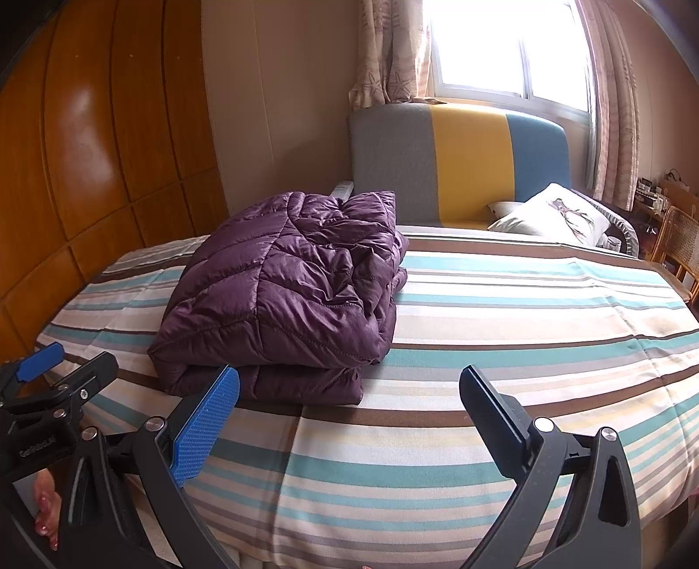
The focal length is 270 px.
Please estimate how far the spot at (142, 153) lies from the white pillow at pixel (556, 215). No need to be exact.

1748 mm

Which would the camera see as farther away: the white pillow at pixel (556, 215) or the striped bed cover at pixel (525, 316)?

The white pillow

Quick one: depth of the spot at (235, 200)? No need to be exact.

1627 mm

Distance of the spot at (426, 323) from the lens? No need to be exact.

302 mm

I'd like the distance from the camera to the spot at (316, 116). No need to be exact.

1278 mm

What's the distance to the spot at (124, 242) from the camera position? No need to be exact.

895 mm

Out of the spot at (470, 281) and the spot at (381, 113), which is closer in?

The spot at (470, 281)

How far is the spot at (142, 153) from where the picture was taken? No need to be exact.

905 mm

